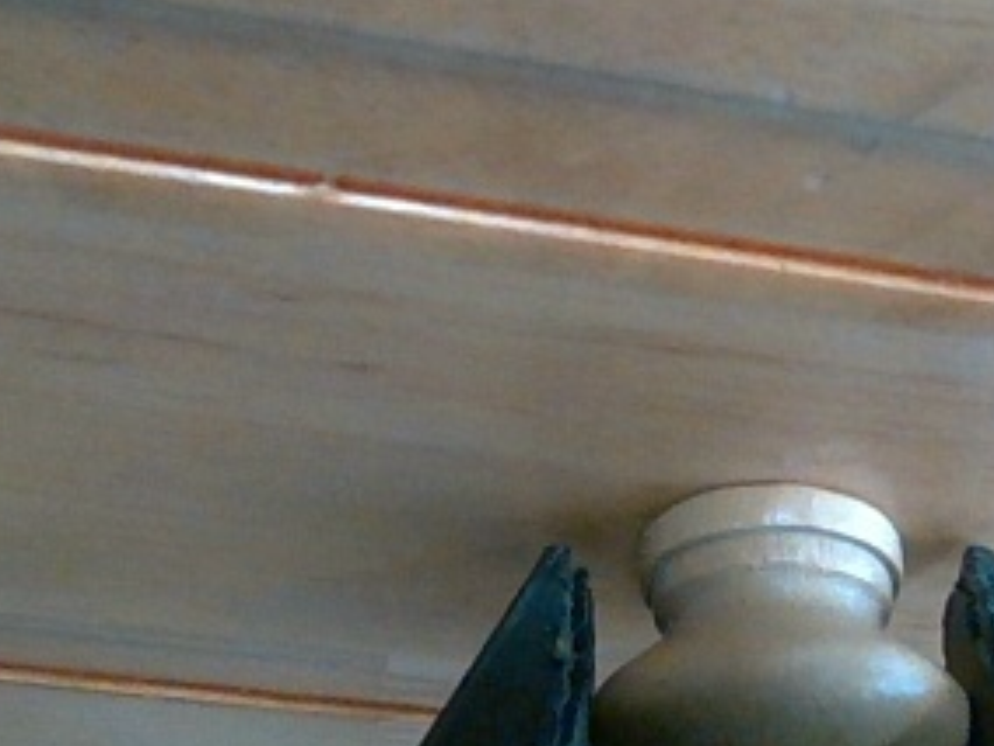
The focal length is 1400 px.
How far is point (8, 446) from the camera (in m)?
0.088
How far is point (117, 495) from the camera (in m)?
0.093
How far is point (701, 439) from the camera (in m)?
0.088
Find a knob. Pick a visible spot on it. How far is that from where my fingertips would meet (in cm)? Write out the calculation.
Where the fingertips would meet: pixel (727, 593), depth ≈ 10.0 cm
Knob: pixel (782, 730), depth ≈ 8.3 cm
Ahead = object depth - fingertip depth = 8.3 - 10.0 = -1.7 cm
Right of the fingertips ≈ 0.2 cm
Down from the fingertips ≈ 0.4 cm
Total distance = √(ahead² + right² + down²) = √((-1.7)² + 0.2² + 0.4²) = 1.8 cm
